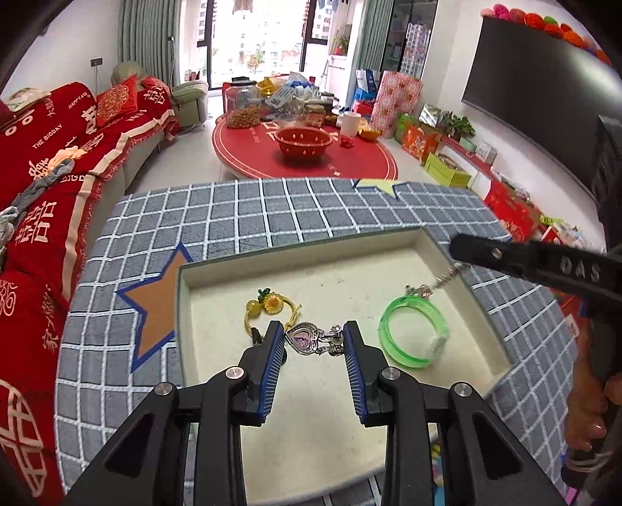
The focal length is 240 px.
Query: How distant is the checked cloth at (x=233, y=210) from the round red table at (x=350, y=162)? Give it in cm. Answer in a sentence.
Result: A straight line from the round red table at (x=350, y=162) to the checked cloth at (x=233, y=210) would be 52.8 cm long.
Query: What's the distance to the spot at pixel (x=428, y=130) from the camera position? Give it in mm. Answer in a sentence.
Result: The distance between the lens and the spot at pixel (x=428, y=130) is 1820 mm.
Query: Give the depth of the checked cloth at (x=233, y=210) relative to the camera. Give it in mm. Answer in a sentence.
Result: Measured from the camera, the checked cloth at (x=233, y=210) is 315 mm away.
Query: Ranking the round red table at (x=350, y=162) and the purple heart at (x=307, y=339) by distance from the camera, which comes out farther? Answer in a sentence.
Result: Measured from the camera, the farther of the round red table at (x=350, y=162) and the purple heart at (x=307, y=339) is the round red table.
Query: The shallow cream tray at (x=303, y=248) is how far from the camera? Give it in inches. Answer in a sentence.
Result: The shallow cream tray at (x=303, y=248) sits 9.5 in from the camera.
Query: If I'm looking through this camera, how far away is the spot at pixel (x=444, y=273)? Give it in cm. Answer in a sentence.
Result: From where the picture was taken, the spot at pixel (x=444, y=273) is about 26.0 cm away.
